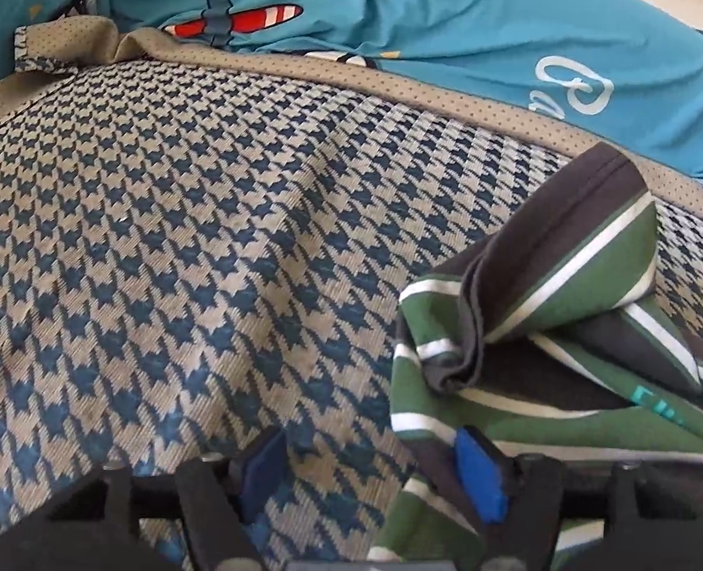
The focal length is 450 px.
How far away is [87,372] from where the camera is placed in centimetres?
16.8

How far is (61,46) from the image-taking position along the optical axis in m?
0.364

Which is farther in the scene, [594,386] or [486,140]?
[486,140]

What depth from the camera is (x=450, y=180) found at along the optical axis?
11.90 inches

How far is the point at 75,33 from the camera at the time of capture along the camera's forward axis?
37.5cm

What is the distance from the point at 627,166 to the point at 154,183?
0.275m

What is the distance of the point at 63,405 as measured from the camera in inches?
6.08

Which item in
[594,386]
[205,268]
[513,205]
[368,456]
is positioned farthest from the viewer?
[513,205]

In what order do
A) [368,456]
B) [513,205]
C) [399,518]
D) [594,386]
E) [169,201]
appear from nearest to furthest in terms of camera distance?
[399,518], [368,456], [594,386], [169,201], [513,205]

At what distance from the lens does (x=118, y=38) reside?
1.395ft

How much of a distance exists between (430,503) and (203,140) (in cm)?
27.8

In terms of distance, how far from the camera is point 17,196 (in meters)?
0.240

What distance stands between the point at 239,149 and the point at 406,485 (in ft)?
0.803

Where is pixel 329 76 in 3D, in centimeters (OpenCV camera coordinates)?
(-2.2, -19.6, 38.8)

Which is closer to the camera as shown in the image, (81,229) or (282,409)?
(282,409)

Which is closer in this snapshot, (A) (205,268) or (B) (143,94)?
(A) (205,268)

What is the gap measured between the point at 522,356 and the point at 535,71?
309 millimetres

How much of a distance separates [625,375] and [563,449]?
0.051 m

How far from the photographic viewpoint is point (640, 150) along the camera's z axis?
36.0 centimetres

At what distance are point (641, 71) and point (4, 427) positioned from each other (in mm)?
535

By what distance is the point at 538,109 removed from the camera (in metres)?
0.370

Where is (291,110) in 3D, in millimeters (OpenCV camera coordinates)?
(-49, -143, 344)

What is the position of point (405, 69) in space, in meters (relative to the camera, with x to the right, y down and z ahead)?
(0.048, -0.204, 0.386)
